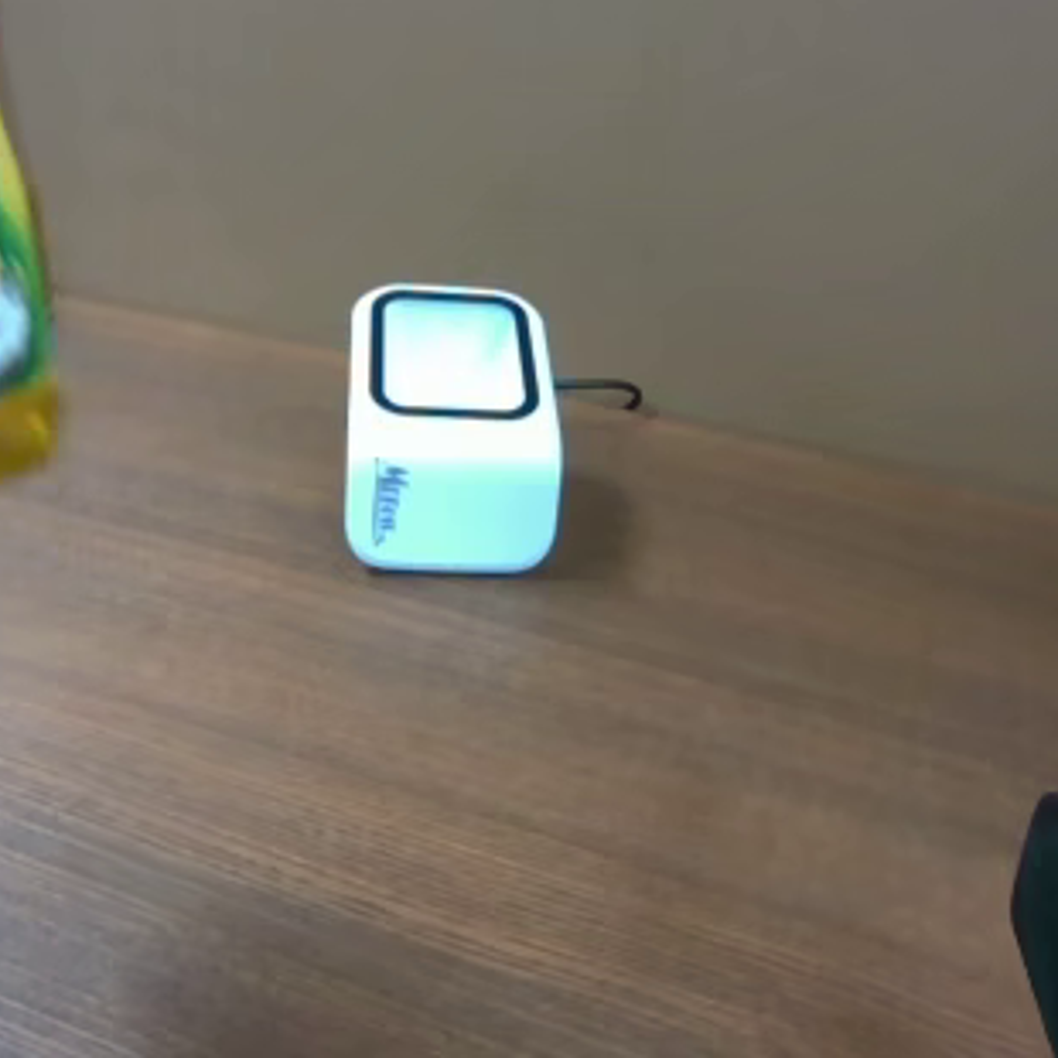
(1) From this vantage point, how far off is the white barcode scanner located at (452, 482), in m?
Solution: 0.45 metres, roughly.
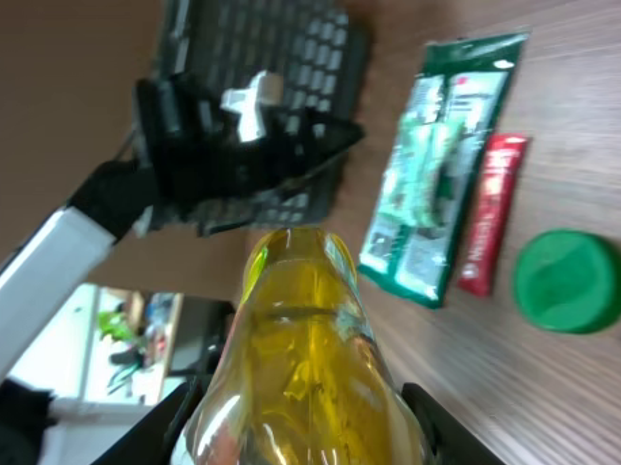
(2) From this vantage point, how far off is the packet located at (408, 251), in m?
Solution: 0.50 metres, roughly.
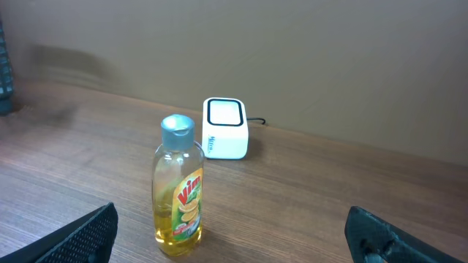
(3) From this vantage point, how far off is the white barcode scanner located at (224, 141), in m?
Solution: 0.45 metres, roughly.
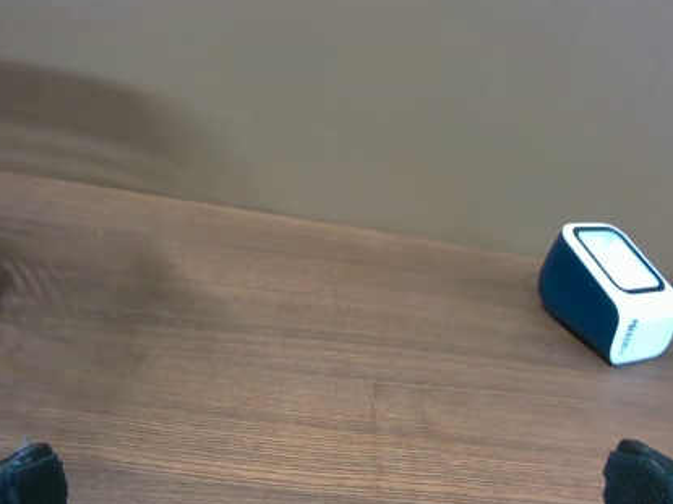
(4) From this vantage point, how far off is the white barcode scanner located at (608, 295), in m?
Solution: 0.45 metres, roughly.
